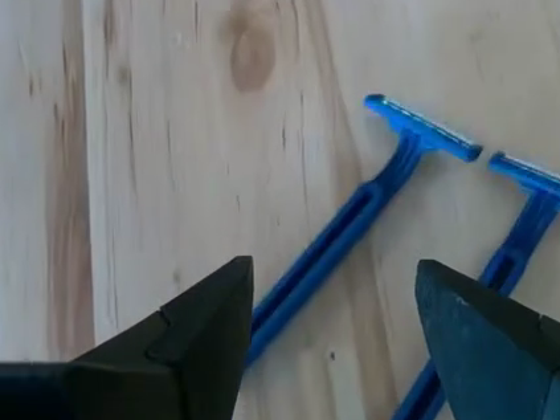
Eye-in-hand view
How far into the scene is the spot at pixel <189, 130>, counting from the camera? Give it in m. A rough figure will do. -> 0.16
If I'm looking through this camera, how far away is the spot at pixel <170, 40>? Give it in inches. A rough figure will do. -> 7
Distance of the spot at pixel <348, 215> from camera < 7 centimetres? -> no
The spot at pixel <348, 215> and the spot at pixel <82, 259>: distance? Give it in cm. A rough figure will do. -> 10
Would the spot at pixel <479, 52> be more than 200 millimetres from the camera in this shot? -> no
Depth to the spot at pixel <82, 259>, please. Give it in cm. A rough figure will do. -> 16
